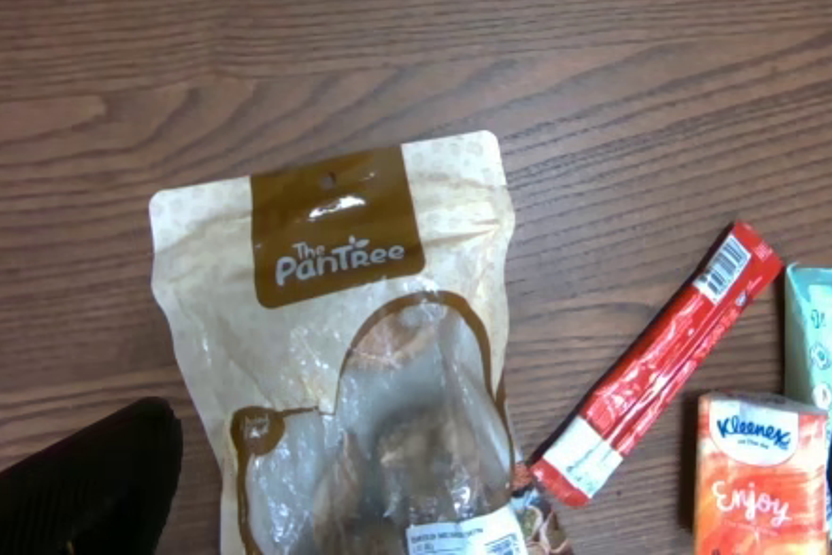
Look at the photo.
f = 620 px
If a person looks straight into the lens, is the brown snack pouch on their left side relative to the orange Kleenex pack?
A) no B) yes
A
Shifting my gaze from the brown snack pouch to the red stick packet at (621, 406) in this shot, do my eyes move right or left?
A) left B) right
B
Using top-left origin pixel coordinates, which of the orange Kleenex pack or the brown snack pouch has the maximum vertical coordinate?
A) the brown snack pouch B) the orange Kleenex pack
B
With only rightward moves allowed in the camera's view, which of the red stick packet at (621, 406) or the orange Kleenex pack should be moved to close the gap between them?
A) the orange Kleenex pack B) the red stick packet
B
